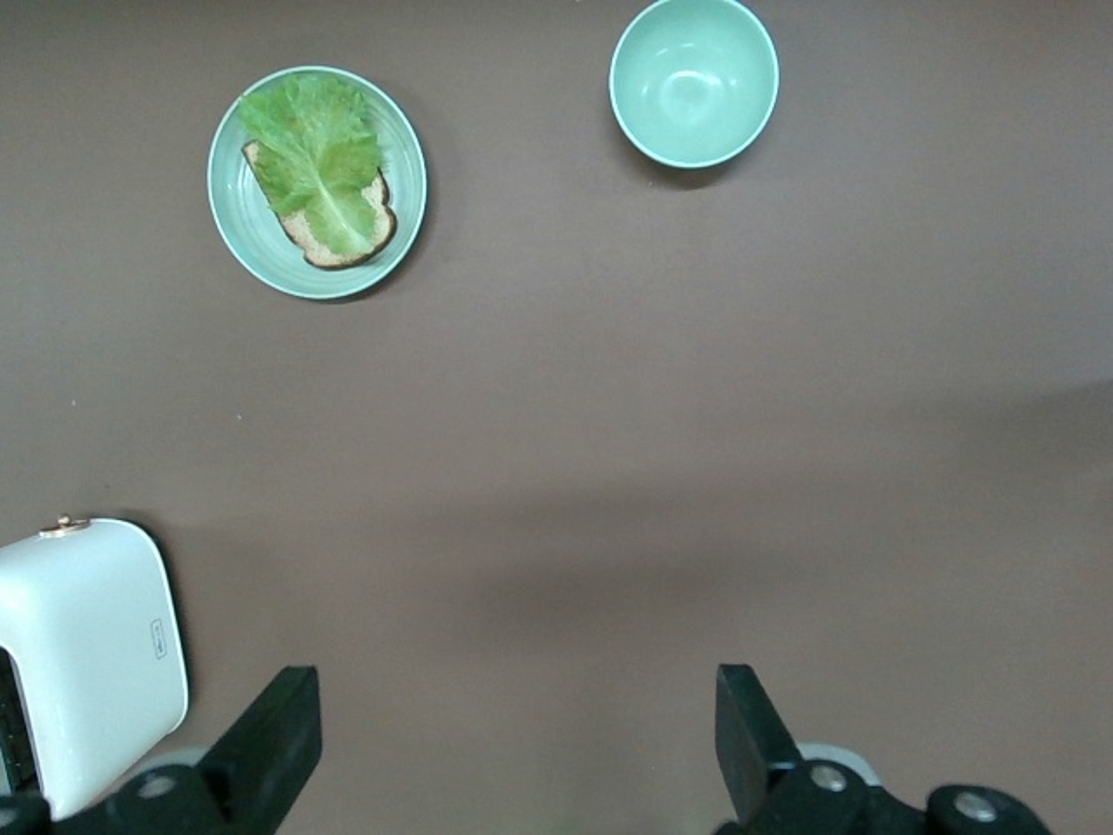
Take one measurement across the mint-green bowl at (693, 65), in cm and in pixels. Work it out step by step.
Physical size ≈ 13.6 cm
Opposite edges: (609, 84), (778, 84)
Apparent size = 778 - 609 = 169 px
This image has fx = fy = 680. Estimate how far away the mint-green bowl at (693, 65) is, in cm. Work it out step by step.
Depth = focal length * physical size / apparent size = 680 * 13.6 / 169 = 54.7 cm
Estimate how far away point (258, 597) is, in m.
0.679
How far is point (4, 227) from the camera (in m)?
0.640
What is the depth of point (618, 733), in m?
0.678
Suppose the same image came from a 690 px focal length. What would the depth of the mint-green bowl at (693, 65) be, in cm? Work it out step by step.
Depth = focal length * physical size / apparent size = 690 * 13.6 / 169 = 55.5 cm
